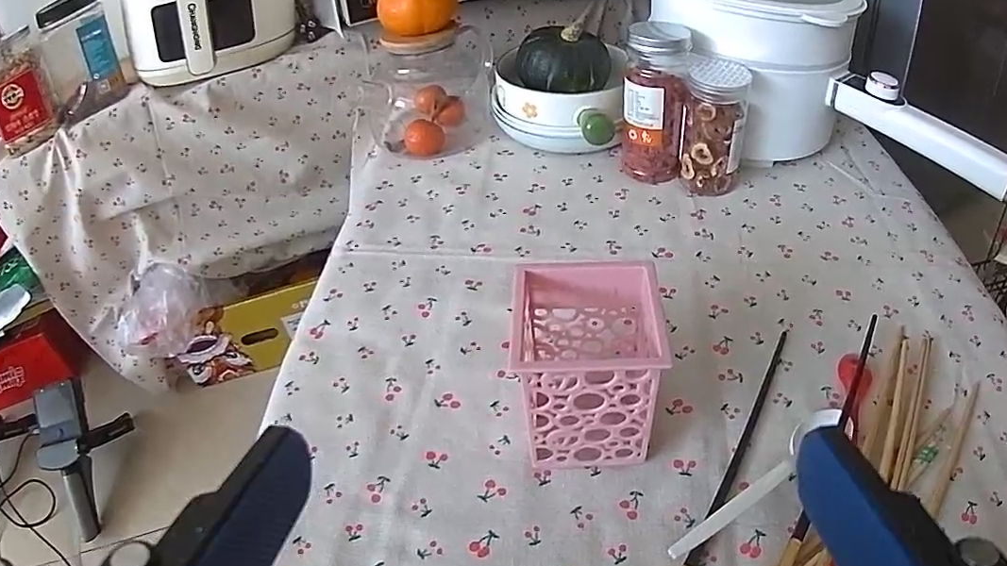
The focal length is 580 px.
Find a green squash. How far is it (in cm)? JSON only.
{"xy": [558, 59], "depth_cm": 55.6}
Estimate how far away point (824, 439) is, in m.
0.100
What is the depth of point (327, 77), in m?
0.663
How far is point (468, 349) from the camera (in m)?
0.405
